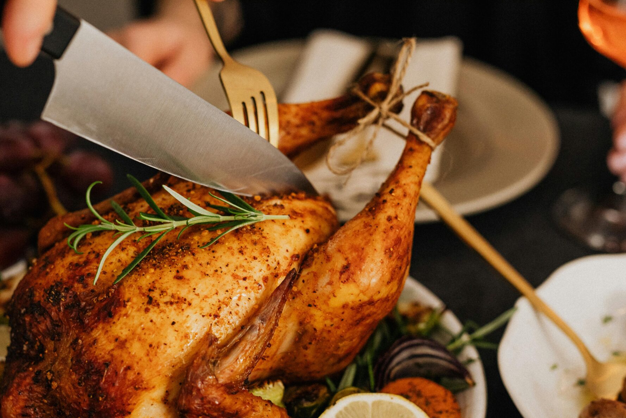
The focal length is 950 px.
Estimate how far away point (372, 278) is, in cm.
45.1
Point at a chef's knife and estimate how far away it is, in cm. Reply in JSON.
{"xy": [151, 115], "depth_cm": 45.3}
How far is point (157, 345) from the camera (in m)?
0.430
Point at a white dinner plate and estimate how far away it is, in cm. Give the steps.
Position in the image: (477, 140)
Opposite edges: (214, 67), (552, 159)
Size in the image = sqrt((552 - 214)^2 + (159 - 67)^2) = 350 px
Real size: about 25.8 cm
Depth = focal length * real size / size in the image = 950 * 25.8 / 350 = 70.0 cm
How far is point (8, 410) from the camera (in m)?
0.455
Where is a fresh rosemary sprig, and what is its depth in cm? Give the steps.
Position in the image: (166, 222)
Opposite edges: (68, 238), (288, 216)
Size in the image = sqrt((288 - 68)^2 + (238 - 216)^2) = 221 px
Real size: about 10.6 cm
Depth = focal length * real size / size in the image = 950 * 10.6 / 221 = 45.6 cm
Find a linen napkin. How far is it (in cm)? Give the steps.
Position in the image: (334, 80)
Opposite edges: (338, 216), (421, 39)
Size in the image = sqrt((421 - 338)^2 + (216 - 39)^2) = 195 px
Real size: about 14.9 cm
Depth = focal length * real size / size in the image = 950 * 14.9 / 195 = 72.6 cm
